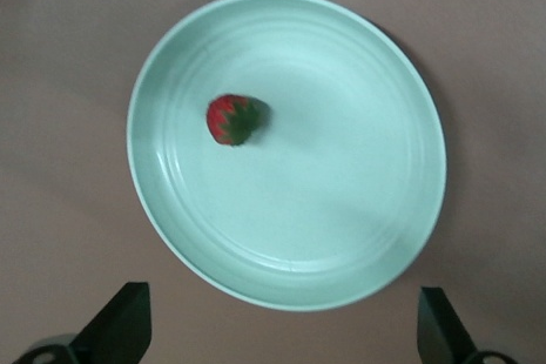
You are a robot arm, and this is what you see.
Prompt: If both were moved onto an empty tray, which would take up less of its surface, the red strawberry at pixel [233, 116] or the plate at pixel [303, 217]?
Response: the red strawberry

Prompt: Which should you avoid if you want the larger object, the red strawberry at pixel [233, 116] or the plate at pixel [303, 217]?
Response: the red strawberry

